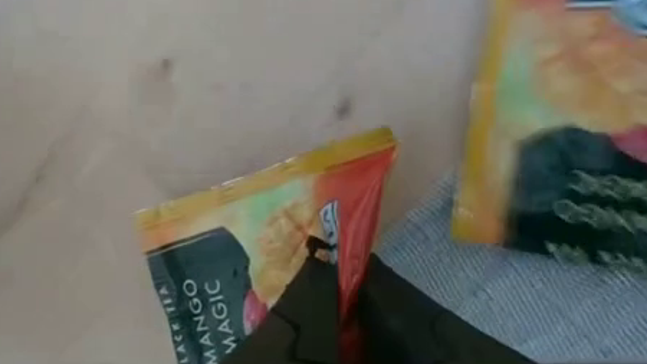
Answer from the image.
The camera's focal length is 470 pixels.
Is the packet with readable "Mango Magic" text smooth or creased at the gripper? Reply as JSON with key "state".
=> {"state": "creased"}
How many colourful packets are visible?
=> Two packets
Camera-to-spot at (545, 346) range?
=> Roughly 11.3 cm
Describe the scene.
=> A black gripper is at a colourful packet labelled "Mango Magic", over a pale surface with a few dark marks. Another, blurrier packet with similar colours is at the upper right, by a blue-grey textured fabric.
